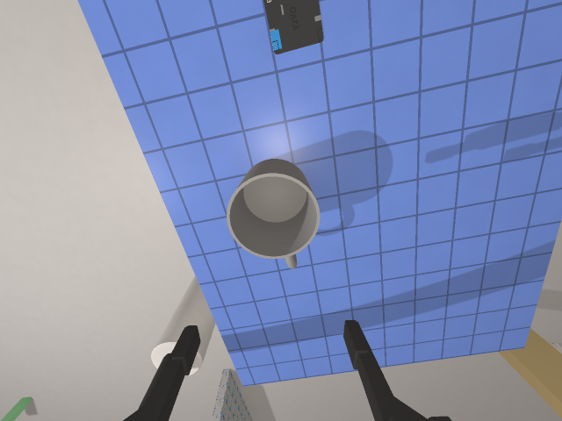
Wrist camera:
- From the camera's point of view, is the surface at [84, 196] or the surface at [401, 0] farther away?
- the surface at [84, 196]
- The mug at [274, 211] is how far from the camera?
- 0.300 meters
- How far into the scene is the surface at [224, 57], counting from the camera?
- 0.238 meters
